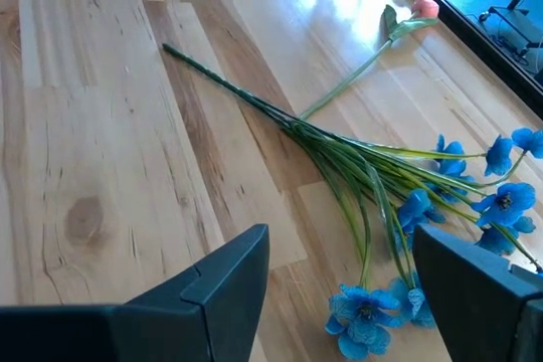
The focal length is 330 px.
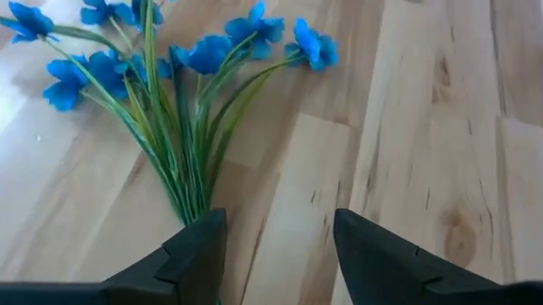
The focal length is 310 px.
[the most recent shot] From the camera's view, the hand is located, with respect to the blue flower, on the right.
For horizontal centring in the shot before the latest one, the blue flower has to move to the left.
